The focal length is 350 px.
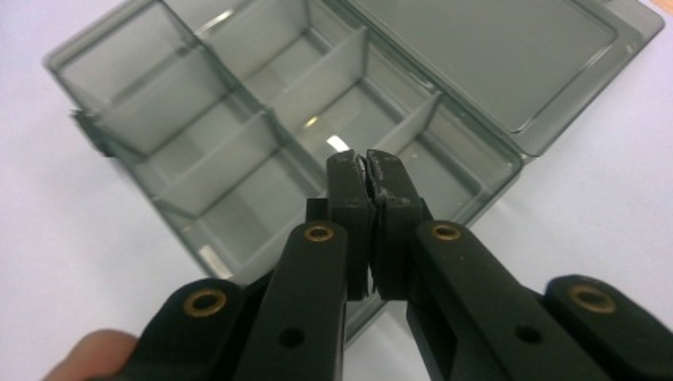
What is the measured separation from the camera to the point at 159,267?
18.2 cm

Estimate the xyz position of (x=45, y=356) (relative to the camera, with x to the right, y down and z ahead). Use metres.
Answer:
(-0.147, 0.084, 0.173)

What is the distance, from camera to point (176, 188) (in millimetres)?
152

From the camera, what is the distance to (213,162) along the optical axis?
157 mm

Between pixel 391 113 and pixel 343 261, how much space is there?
0.146 m

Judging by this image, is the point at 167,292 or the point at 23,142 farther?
the point at 23,142

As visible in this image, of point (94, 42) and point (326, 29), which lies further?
point (326, 29)

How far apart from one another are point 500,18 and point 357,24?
95 millimetres

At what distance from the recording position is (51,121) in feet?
0.677

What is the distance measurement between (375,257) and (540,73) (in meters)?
0.178

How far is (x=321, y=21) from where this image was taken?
21.2cm

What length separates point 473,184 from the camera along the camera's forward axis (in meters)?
0.184

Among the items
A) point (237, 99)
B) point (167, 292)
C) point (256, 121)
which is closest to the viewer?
point (256, 121)

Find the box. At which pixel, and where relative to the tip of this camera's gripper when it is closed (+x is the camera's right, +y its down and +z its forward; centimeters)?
(61, 61), offset (-14.5, -7.0, 5.7)

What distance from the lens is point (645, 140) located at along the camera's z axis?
18.7 cm

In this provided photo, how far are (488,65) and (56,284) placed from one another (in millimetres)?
267

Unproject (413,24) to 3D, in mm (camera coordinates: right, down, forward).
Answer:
(47, -101, 209)

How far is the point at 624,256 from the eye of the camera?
0.172 m
